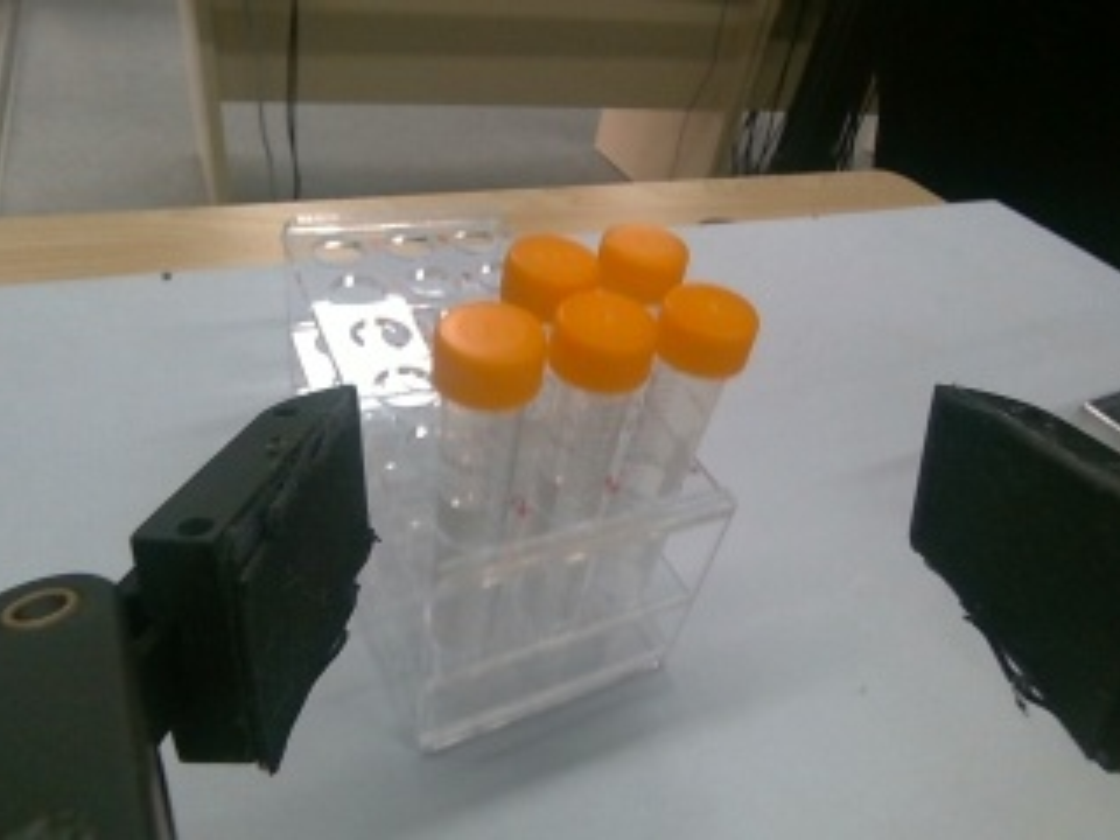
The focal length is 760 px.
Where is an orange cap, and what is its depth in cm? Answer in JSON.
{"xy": [488, 334], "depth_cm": 13.8}
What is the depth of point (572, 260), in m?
0.162
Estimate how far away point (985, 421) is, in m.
0.087
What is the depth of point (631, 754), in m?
0.209
